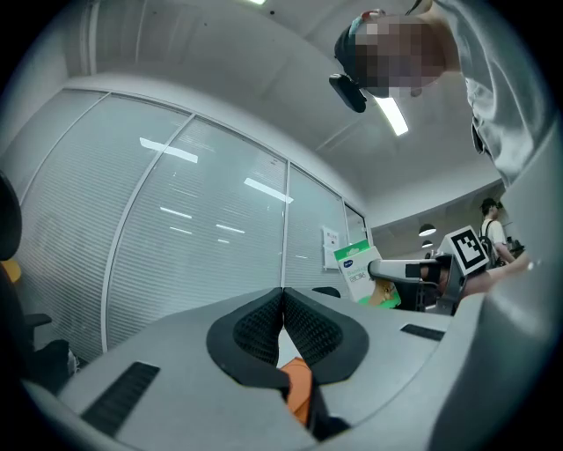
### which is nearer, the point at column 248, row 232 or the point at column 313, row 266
the point at column 248, row 232

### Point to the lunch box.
This photo doesn't show any lunch box.

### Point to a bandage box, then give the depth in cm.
column 355, row 271, 19.5 cm

